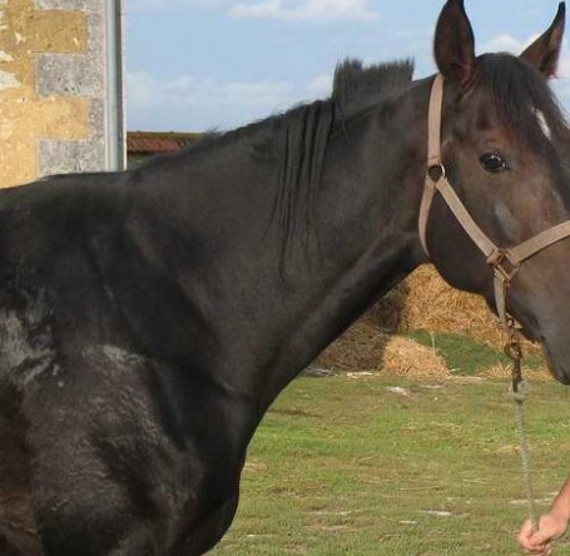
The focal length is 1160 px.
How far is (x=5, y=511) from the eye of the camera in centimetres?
322

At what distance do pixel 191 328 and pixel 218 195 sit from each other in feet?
1.45

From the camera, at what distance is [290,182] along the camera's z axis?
352 cm

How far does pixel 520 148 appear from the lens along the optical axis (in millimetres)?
3193

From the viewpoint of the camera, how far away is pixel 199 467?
10.5ft

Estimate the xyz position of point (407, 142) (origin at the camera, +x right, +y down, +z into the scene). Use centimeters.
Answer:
(36, -40, 342)

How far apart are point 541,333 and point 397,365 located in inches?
489

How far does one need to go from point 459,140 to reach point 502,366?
41.5ft

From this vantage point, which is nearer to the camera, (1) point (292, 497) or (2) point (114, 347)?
(2) point (114, 347)

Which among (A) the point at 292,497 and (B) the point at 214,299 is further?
(A) the point at 292,497

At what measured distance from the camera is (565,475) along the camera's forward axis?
967 centimetres

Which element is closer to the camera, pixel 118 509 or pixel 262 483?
pixel 118 509

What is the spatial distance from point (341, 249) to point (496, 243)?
49 centimetres

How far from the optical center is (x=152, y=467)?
124 inches

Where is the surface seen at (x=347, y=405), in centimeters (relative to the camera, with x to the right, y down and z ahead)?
(69, 140, 1278)

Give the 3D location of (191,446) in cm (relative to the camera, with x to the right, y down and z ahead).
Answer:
(-26, 46, 320)

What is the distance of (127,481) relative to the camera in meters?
3.14

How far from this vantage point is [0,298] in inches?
129

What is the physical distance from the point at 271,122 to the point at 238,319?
0.66 m

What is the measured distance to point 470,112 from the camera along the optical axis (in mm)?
3304

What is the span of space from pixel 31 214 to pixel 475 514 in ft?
18.0
